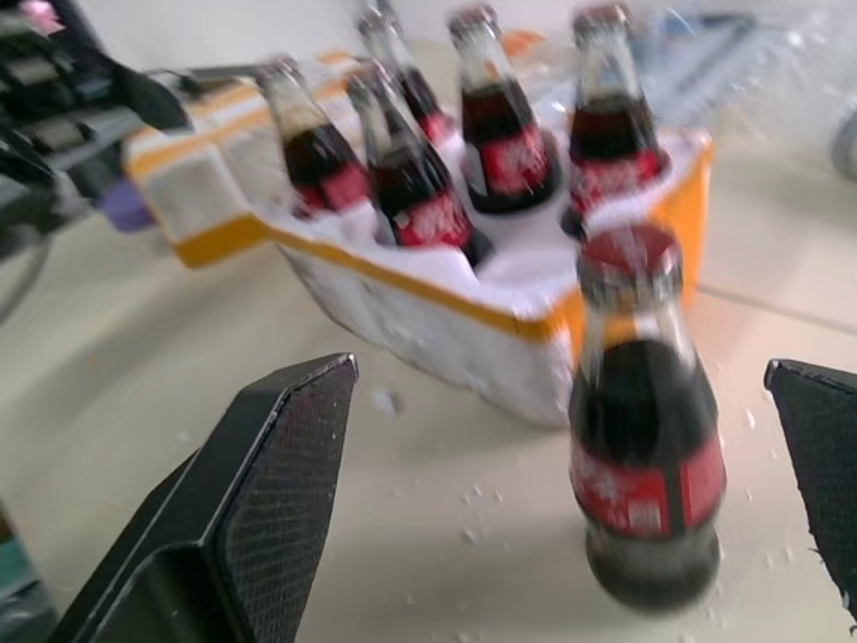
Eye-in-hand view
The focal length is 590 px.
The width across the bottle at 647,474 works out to 1.9 inches.
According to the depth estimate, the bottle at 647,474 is 7.6 inches from the camera.
